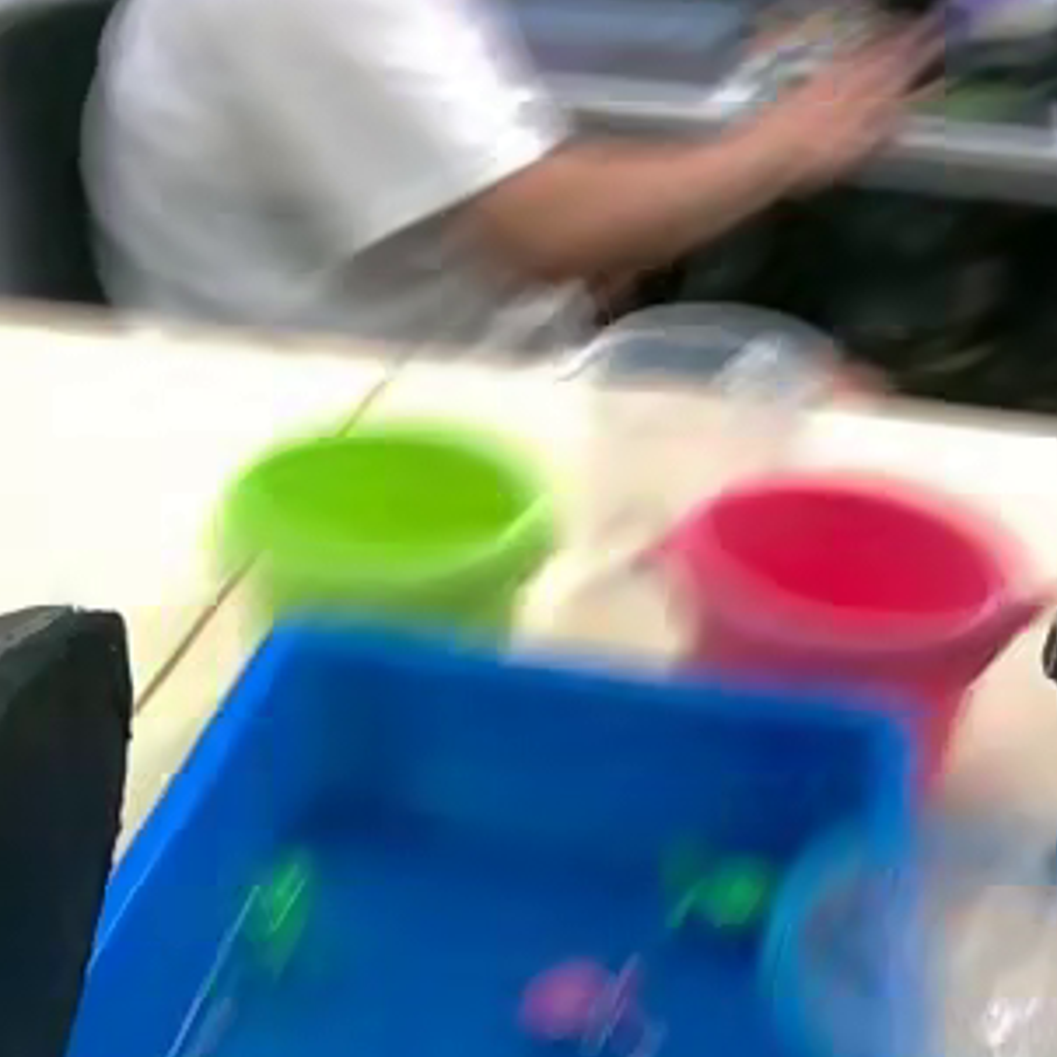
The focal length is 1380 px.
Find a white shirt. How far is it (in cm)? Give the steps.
Position in the image: (313, 85)
Endpoints: (92, 112), (554, 112)
Size in pixels = 554 − 92 = 462 px
Real size ≈ 32.9 cm
Depth = focal length × real size ÷ size in pixels = 1380 × 32.9 ÷ 462 = 98.3 cm
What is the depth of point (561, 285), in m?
0.942
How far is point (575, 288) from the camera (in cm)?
95.0
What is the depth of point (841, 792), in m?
0.390
